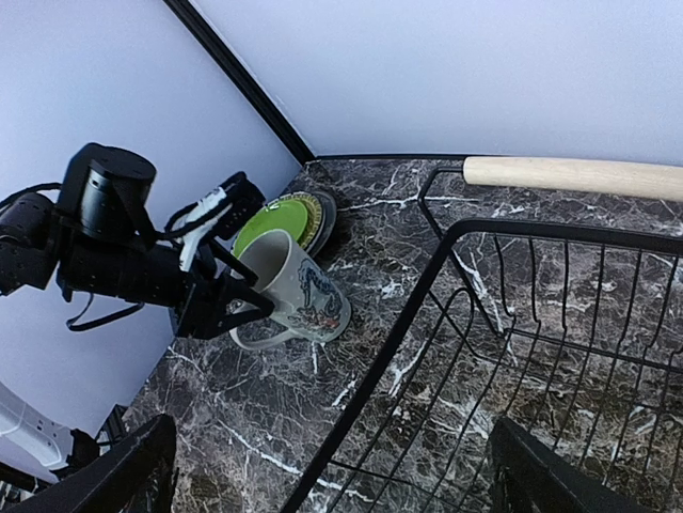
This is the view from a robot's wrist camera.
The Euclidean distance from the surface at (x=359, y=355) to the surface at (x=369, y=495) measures 6.5 inches.
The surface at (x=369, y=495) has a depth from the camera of 12.1 inches.
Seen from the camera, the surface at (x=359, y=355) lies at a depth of 16.7 inches.
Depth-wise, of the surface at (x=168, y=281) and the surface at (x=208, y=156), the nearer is the surface at (x=168, y=281).
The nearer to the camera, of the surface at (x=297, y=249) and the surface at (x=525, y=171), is the surface at (x=525, y=171).
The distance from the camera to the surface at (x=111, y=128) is 22.6 inches.
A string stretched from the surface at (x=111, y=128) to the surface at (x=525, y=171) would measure 26.8 inches.
